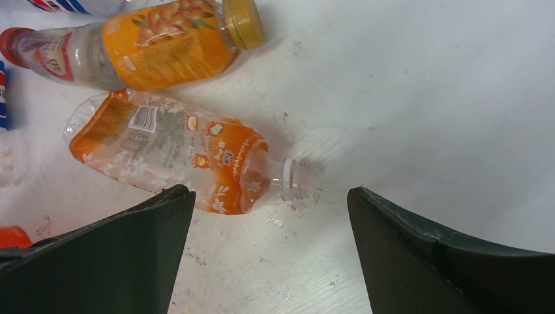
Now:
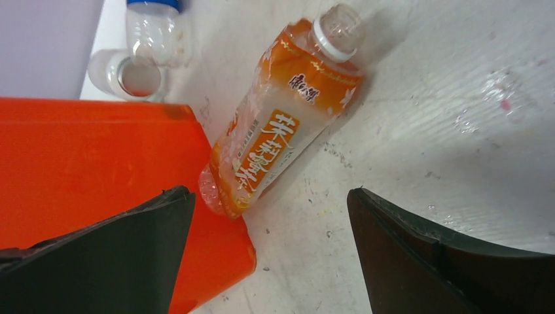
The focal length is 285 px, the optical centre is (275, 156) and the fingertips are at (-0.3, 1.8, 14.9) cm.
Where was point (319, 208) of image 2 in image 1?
[183, 307]
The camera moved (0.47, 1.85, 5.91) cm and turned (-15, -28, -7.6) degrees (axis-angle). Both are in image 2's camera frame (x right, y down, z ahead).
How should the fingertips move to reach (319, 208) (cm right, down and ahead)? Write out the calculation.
Same point in image 1: (183, 307)
Lens distortion: small
With the camera's turn undone = (183, 307) rotated by (15, 28, 7.6) degrees = (316, 214)
Parallax in y = 214 - 208 = 6 px, too small to triangulate
Depth ≈ 23.9 cm
Right of the camera = (x - centre x) * depth / focal length = (319 - 275) * 23.9 / 285 = 3.7 cm
Down from the camera = (y - centre y) * depth / focal length = (208 - 156) * 23.9 / 285 = 4.4 cm
From the fingertips = (right, down, depth) - fingertips = (3.7, 4.4, 23.9) - (-0.3, 1.8, 14.9) = (4.0, 2.6, 9.0) cm
Would the fingertips close on that exact spot? no
